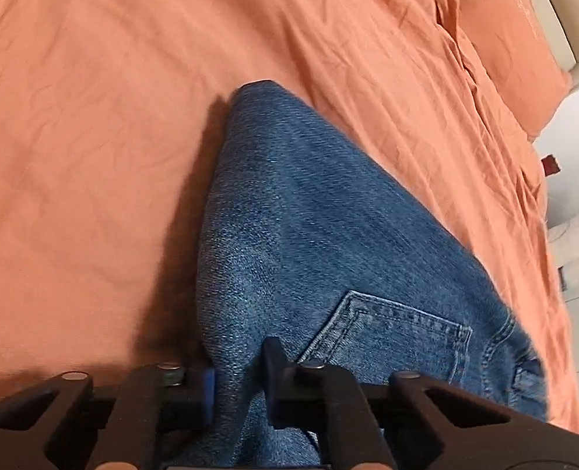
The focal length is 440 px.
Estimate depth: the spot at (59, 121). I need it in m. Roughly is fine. Maybe 0.13 m.
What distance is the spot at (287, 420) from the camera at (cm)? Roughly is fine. Roughly 10 cm from the viewpoint.
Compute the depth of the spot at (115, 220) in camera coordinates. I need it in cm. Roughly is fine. Around 14 cm.
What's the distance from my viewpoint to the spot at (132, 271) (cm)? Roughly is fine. Approximately 14 cm.
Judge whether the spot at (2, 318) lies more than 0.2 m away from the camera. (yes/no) no
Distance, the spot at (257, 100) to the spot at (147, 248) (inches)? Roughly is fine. I get 3 in.
